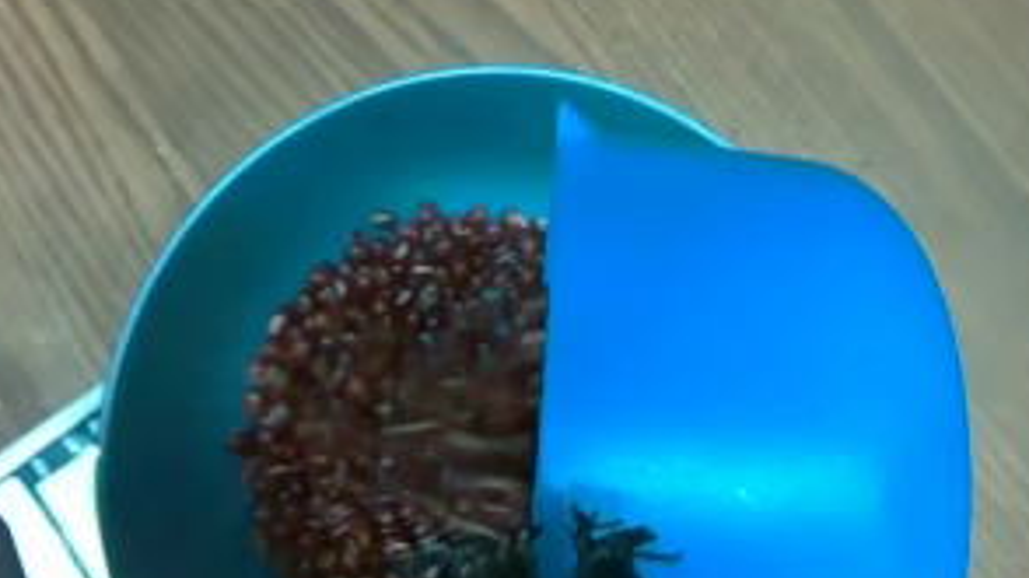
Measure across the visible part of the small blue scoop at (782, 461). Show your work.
True size ≈ 3.9 cm
Edges: (542, 450), (969, 471)
Apparent size = √((969 − 542)² + (471 − 450)²) = 428 px
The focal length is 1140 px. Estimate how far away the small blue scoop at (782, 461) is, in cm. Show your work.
Distance = focal length × true size ÷ apparent size = 1140 × 3.9 ÷ 428 = 10.4 cm
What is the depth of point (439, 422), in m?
0.287
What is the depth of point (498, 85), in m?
0.259
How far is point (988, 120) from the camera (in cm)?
37.6
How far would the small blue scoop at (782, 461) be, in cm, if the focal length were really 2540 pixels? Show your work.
Distance = focal length × true size ÷ apparent size = 2540 × 3.9 ÷ 428 = 23.1 cm
